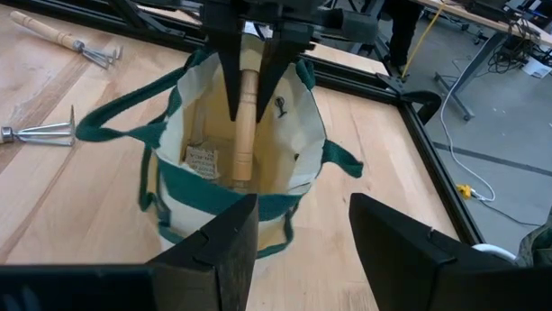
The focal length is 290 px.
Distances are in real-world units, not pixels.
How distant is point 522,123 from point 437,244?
12.304 feet

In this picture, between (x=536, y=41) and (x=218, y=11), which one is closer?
(x=218, y=11)

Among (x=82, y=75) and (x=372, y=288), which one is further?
(x=82, y=75)

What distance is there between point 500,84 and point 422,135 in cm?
394.5

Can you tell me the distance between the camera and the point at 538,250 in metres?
0.223

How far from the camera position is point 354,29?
219mm

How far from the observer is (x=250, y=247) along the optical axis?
0.289ft

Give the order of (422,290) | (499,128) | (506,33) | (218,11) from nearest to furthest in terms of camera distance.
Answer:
(422,290) < (218,11) < (506,33) < (499,128)

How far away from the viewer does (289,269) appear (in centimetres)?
29.4

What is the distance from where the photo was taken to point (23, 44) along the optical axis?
396mm

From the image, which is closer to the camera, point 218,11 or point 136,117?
point 218,11

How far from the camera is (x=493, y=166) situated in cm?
220.4

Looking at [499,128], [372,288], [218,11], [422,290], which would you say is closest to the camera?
[422,290]

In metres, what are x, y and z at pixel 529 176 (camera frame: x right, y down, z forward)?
(1.971, 0.161, 2.252)

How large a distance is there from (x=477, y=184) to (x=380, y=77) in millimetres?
1834

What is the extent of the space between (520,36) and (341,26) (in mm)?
2649

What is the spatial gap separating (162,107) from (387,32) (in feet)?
10.148

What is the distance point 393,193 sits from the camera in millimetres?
416

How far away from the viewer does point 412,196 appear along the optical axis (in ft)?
1.390

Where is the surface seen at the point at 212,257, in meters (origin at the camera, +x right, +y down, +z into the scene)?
(-0.013, 0.021, 0.060)

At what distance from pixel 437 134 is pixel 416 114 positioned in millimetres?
1973

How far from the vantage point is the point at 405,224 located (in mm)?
76

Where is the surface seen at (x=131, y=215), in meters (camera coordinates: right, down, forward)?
(-0.141, 0.059, 0.283)
